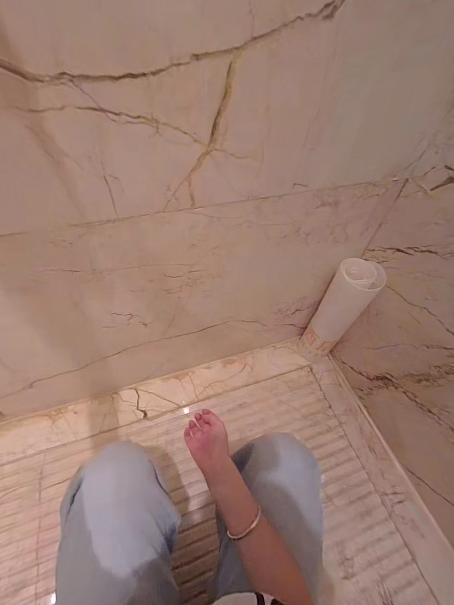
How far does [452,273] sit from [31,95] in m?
0.68

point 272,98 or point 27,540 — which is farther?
point 27,540

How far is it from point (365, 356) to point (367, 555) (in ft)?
1.59

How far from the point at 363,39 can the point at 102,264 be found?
1.539 ft

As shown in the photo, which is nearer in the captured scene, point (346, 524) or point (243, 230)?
point (243, 230)

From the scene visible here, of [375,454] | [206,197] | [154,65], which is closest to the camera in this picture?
[154,65]

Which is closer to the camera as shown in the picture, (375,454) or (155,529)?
(155,529)

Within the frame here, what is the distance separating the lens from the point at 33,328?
20.49 inches

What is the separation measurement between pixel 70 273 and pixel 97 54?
0.984 ft

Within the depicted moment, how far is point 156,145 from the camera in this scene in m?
0.35

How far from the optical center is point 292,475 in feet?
1.37

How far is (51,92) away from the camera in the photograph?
0.28 metres

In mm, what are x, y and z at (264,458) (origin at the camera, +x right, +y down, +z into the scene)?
(67, 276, 445)

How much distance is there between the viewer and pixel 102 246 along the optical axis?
43.0 centimetres

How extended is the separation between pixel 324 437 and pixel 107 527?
62.7 centimetres

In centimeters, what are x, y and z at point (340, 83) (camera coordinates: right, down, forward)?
(15.0, -28.6, 36.5)

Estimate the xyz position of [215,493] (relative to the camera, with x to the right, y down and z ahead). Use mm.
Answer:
(-18, 309, 403)

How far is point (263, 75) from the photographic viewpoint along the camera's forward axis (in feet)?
1.09

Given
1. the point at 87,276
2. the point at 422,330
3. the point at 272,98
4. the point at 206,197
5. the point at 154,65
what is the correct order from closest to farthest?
the point at 154,65 < the point at 272,98 < the point at 206,197 < the point at 87,276 < the point at 422,330

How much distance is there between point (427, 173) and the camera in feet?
1.62

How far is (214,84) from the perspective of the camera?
325 millimetres

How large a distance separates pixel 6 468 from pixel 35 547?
206 millimetres

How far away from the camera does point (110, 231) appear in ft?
1.36
